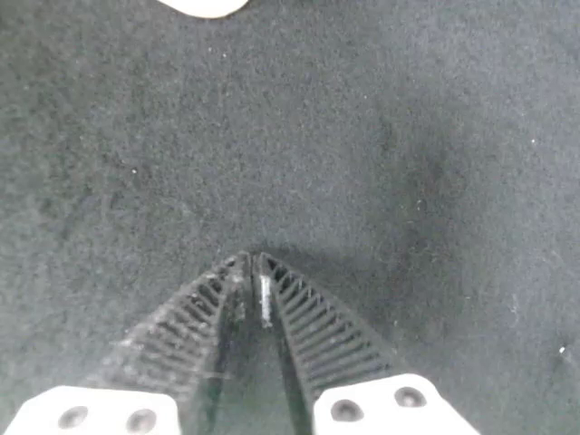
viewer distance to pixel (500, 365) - 15.4 centimeters.
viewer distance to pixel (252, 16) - 13.4 centimeters.
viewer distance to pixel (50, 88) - 11.7 centimeters.
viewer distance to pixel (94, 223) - 12.4 centimeters.
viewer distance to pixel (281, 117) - 13.6 centimeters.
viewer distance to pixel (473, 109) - 15.5 centimeters.
